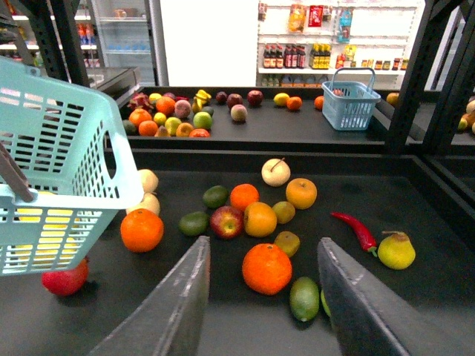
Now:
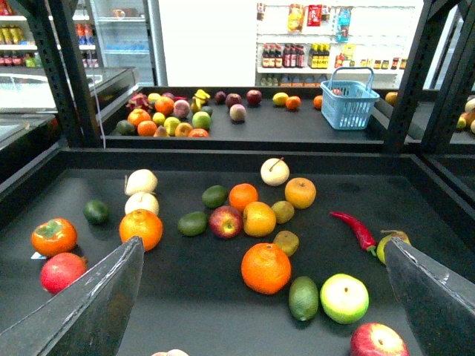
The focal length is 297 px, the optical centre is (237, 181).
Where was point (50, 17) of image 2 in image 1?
[52, 17]
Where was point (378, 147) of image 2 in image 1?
[380, 147]
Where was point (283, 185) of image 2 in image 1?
[284, 186]
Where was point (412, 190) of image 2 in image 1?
[413, 191]
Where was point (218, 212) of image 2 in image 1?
[219, 212]
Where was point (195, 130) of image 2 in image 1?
[196, 130]
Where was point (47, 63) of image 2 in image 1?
[48, 63]
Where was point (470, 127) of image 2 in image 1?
[472, 128]
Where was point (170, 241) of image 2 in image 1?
[171, 241]
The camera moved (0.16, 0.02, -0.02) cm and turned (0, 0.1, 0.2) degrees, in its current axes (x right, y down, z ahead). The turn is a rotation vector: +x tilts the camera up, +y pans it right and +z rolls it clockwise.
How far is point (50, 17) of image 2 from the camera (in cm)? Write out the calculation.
In image 1: (52, 17)
Lens distortion: small
With the camera's turn undone = (52, 17) rotated by (0, -0.1, -0.2) degrees = (51, 17)
Parallax in x = 51 - 50 = 1 px, too small to triangulate
Estimated depth ≈ 84.1 cm
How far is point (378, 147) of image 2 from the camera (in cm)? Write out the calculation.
In image 1: (380, 147)
Lens distortion: small
With the camera's turn undone = (380, 147) rotated by (0, -0.1, -0.2) degrees = (379, 147)
Parallax in x = 379 - 378 = 1 px, too small to triangulate
Estimated depth ≈ 107.2 cm
